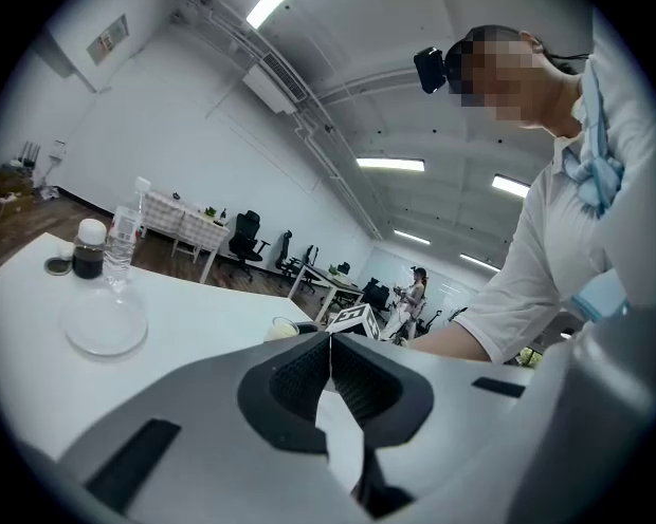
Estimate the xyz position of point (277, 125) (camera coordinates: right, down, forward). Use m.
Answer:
(-0.962, -2.585, 2.390)

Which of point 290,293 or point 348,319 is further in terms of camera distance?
point 290,293

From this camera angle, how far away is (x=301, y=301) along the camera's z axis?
10.078ft

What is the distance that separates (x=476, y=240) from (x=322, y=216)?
4.441 meters

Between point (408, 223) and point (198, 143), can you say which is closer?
point (198, 143)

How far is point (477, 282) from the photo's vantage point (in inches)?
157.35

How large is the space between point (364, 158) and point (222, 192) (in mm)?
2479

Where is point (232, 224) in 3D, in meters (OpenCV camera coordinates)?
(-1.741, -0.674, 2.627)

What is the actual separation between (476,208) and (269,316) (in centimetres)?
452.1

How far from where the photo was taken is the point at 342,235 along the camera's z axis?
5.009 metres

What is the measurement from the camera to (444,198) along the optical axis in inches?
126.06

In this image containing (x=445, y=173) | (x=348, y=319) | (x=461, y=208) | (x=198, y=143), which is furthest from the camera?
(x=461, y=208)

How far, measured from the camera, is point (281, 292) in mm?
2938

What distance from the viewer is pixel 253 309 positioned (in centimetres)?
50.1

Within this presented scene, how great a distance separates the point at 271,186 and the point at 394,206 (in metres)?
4.047

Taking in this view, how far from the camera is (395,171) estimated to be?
11.081 feet

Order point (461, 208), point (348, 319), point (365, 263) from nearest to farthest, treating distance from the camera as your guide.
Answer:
point (348, 319) → point (461, 208) → point (365, 263)

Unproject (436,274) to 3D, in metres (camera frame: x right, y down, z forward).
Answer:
(3.637, 0.428, 4.769)

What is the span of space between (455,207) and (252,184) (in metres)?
4.630

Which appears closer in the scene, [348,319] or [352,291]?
[348,319]

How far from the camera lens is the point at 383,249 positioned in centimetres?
594.0

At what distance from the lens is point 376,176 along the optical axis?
156.90 inches

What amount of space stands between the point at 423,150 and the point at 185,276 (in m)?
4.222
